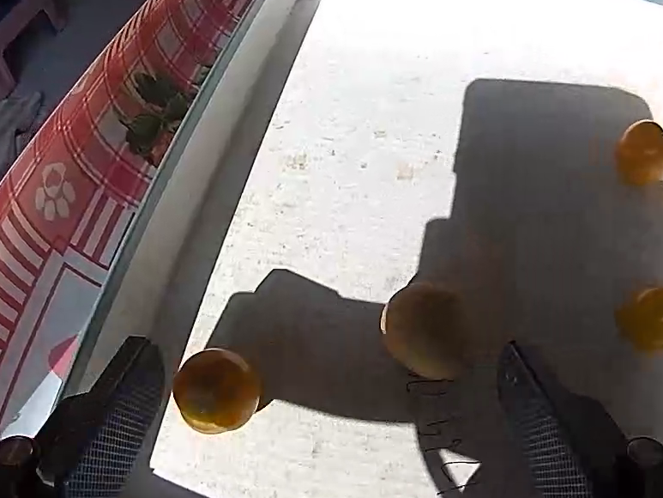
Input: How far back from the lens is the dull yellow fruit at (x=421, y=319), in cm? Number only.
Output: 13.2
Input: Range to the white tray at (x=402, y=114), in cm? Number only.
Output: 21.2
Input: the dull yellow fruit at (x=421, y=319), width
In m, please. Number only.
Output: 0.022
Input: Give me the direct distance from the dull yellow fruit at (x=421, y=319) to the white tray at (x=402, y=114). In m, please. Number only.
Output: 0.103
